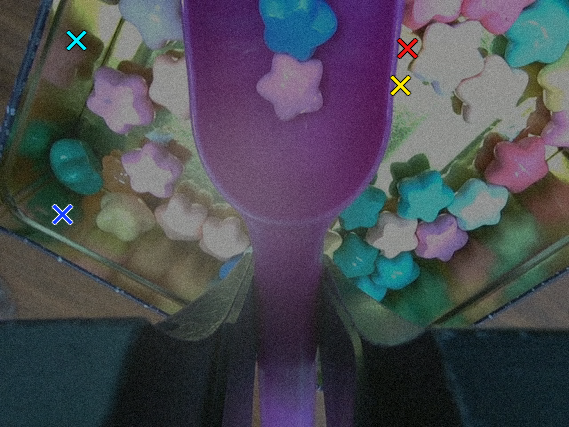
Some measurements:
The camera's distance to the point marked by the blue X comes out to 14 cm.
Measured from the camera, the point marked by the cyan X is 11 cm away.
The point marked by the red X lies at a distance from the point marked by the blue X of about 14 cm.
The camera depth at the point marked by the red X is 11 cm.
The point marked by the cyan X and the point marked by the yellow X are 11 cm apart.
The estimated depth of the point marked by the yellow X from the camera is 13 cm.
